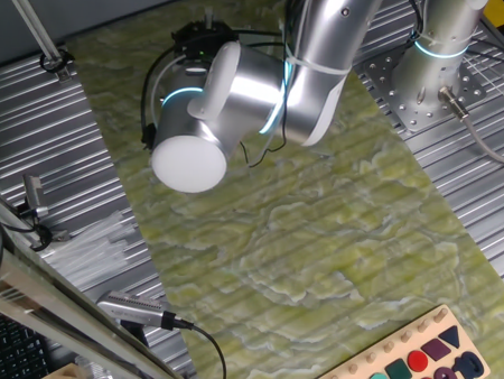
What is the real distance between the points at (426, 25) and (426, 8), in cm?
3.3
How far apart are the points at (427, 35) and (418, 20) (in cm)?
3.7
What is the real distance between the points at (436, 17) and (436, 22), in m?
0.012
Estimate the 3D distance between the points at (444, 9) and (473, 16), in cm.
5.9
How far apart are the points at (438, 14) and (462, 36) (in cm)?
7.5
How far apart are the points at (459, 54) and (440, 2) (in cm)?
14.8
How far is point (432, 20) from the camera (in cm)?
101.2
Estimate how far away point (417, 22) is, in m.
1.064
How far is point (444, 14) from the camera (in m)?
0.985
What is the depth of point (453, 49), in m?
1.060
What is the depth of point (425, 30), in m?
1.045
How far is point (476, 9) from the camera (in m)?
0.971
